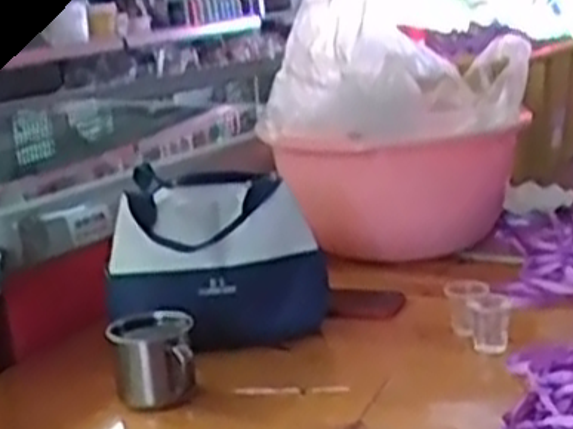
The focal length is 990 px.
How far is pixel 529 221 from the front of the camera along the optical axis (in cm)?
158.4

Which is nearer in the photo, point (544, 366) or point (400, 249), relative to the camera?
point (544, 366)

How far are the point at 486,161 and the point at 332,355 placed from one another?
40.4 cm

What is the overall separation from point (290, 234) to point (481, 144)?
38.6 centimetres

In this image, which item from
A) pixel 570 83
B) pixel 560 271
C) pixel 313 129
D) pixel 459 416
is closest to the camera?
pixel 459 416

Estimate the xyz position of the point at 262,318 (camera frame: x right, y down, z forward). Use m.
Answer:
(-0.026, 0.116, 1.098)

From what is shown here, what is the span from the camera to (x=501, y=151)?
1.418 metres

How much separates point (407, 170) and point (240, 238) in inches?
14.14

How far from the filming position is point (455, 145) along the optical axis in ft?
4.438

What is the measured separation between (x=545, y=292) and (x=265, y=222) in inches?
15.17

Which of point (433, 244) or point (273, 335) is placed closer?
point (273, 335)

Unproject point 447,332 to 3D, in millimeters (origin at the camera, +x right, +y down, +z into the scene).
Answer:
(183, 134, 1113)

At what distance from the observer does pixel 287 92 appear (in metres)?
1.379

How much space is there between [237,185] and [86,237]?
20.6 cm

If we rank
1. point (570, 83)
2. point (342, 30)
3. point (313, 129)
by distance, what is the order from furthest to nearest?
point (570, 83), point (342, 30), point (313, 129)

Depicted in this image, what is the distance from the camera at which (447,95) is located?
1.617m

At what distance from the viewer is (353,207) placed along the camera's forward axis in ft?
4.683

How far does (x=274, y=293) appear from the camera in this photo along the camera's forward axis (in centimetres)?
109.9

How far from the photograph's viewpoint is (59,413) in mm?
993

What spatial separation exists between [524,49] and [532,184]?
0.326m

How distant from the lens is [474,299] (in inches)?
42.03

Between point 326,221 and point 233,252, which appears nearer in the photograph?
point 233,252

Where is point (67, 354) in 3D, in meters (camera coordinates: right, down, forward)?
(-0.257, 0.165, 1.182)
